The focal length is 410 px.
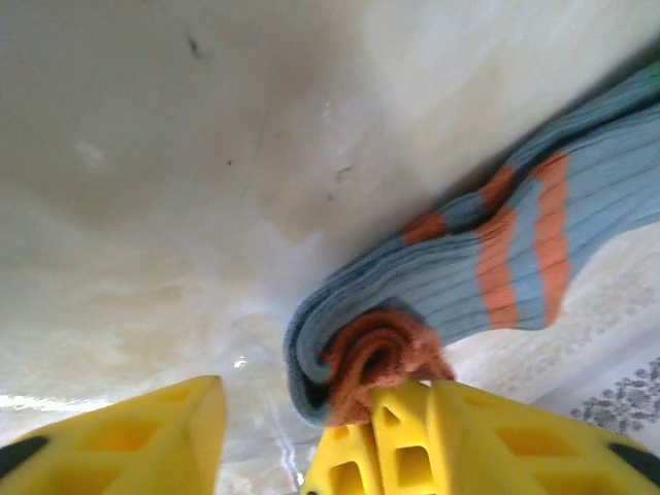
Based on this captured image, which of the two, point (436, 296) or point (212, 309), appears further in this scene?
point (436, 296)

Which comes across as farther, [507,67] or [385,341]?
[385,341]

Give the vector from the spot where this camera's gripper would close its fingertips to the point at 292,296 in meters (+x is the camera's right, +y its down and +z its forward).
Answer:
(-0.009, -0.023, 0.010)

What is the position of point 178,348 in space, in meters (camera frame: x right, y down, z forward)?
(-0.035, 0.024, 0.099)

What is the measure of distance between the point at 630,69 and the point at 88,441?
137 millimetres

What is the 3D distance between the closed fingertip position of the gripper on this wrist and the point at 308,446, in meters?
0.150

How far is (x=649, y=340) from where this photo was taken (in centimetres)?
65.0

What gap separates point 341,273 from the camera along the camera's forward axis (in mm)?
103

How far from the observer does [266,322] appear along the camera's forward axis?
0.352ft

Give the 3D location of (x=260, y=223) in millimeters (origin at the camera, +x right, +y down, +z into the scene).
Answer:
(-12, -5, 79)

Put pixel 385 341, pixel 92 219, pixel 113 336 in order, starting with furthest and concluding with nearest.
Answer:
pixel 385 341
pixel 113 336
pixel 92 219

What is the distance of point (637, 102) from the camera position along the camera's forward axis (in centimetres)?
9.8

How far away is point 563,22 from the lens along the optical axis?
0.246 ft

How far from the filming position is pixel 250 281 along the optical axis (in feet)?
0.299

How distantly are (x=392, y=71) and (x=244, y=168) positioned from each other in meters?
0.029

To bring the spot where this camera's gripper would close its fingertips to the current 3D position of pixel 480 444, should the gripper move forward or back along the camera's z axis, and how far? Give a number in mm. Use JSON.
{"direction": "back", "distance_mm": 30}

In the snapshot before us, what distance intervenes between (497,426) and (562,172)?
66mm

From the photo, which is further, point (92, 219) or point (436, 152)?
point (436, 152)

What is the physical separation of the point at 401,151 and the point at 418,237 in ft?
0.096

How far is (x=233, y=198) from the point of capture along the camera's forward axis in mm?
72

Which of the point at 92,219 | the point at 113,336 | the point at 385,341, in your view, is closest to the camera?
the point at 92,219

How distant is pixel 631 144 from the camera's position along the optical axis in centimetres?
10.2

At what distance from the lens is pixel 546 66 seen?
8.2 centimetres

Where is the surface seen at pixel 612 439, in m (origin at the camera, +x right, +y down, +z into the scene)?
(0.047, 0.031, 0.065)

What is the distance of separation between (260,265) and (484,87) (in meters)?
0.058

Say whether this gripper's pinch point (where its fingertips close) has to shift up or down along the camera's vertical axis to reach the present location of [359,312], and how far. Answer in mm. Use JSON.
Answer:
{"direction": "up", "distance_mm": 18}

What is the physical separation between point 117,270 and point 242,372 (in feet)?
0.205
